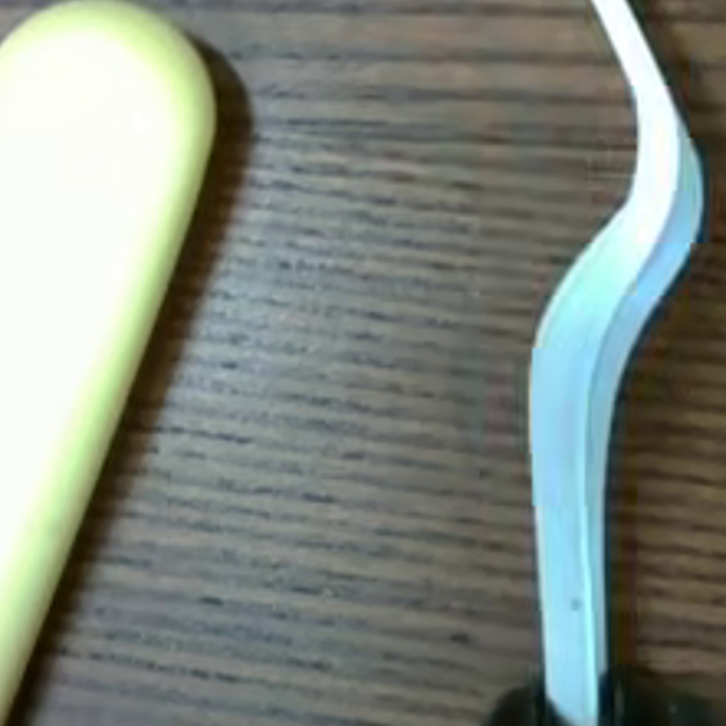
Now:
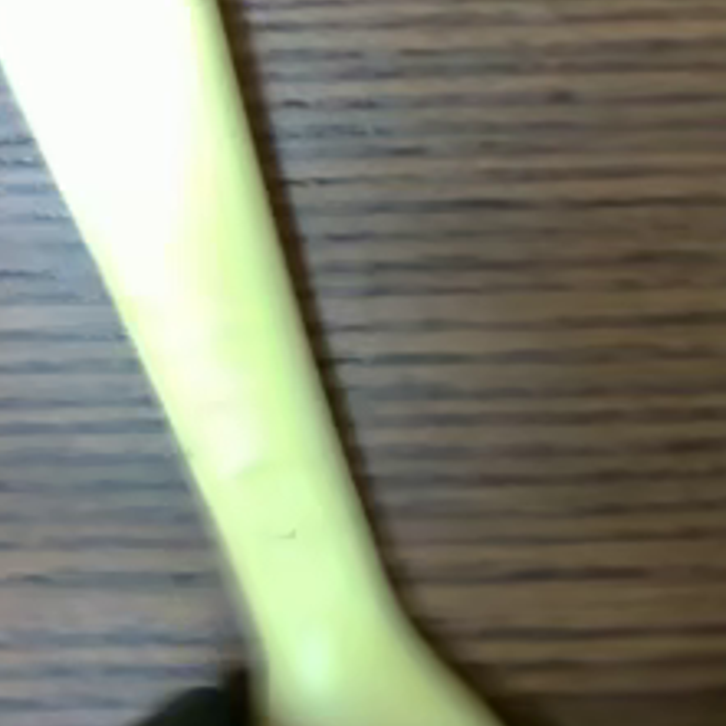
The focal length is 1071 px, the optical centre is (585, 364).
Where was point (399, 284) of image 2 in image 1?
out of view
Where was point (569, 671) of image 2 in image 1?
out of view
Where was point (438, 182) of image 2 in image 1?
[333, 692]
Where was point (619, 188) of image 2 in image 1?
out of view
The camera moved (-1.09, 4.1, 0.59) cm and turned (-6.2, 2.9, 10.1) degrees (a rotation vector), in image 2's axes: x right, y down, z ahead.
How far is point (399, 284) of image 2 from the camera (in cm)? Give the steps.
In image 1: out of view, so can't triangulate
Estimated depth ≈ 9.8 cm
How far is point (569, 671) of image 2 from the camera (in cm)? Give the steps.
In image 1: out of view, so can't triangulate
Estimated depth ≈ 10.0 cm
